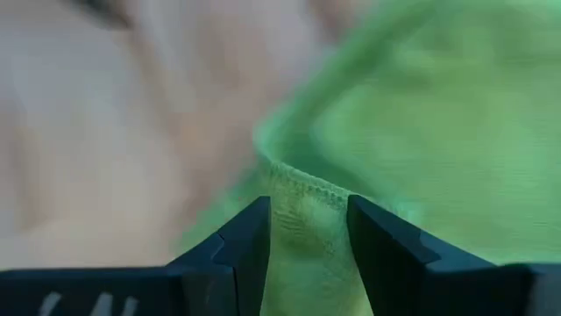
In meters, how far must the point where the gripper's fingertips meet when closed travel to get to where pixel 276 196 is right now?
0.032

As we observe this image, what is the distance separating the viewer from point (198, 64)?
0.157 meters

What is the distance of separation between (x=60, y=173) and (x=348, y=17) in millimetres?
184

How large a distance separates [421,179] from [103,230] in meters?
0.168

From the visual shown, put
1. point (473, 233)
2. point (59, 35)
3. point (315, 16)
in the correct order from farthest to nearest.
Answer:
point (59, 35) → point (315, 16) → point (473, 233)

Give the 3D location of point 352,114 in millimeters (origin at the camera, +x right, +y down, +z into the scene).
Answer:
(34, -23, 144)

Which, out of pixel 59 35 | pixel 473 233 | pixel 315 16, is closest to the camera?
pixel 473 233

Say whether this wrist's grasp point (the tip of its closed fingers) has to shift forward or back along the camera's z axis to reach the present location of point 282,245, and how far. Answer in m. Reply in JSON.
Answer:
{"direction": "forward", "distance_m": 0.028}

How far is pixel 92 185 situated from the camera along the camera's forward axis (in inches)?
6.32

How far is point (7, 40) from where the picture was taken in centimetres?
18.0

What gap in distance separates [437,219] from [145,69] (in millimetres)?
171

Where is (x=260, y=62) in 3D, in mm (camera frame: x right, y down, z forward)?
(-13, -51, 152)

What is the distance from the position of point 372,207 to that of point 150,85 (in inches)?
5.41

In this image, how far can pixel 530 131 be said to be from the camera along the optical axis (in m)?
0.126

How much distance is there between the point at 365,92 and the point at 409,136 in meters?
0.031

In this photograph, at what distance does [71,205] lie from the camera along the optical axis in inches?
6.36

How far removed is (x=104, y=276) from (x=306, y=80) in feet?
0.422

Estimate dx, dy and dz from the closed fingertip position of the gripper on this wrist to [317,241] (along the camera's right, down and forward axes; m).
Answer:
(0.005, 0.020, 0.024)

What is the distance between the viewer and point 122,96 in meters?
0.163

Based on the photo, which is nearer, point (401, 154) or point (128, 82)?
point (401, 154)

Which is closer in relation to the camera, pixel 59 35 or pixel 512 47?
pixel 512 47

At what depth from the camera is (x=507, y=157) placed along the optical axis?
0.126 metres

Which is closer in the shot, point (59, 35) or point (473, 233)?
point (473, 233)

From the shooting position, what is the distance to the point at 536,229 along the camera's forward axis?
119 millimetres

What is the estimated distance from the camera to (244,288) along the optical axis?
65 millimetres

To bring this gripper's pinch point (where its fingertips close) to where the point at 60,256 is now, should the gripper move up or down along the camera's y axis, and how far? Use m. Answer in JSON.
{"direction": "down", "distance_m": 0.037}

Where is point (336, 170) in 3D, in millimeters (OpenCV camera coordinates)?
(25, 6, 140)
